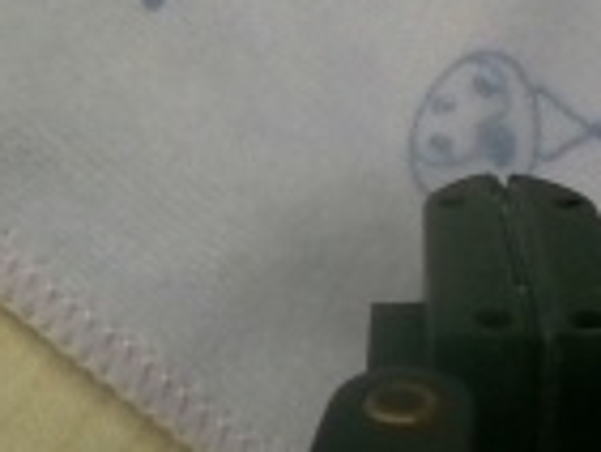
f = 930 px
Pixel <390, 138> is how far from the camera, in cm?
14.2 cm
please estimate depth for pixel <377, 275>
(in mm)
134 mm
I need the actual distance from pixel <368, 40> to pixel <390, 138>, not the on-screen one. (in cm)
1.9 cm
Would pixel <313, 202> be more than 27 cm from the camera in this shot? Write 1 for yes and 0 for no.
0
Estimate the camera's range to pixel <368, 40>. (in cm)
15.0 cm
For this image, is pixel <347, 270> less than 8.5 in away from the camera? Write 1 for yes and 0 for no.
1
